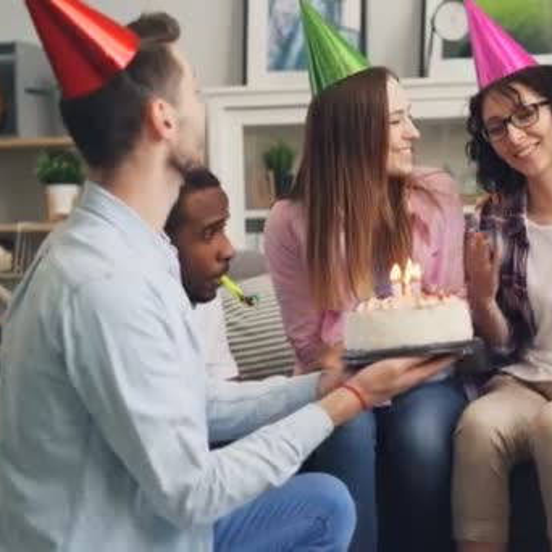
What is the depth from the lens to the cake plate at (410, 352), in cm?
190.8
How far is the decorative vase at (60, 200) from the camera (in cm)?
452.3
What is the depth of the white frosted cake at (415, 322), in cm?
192.5
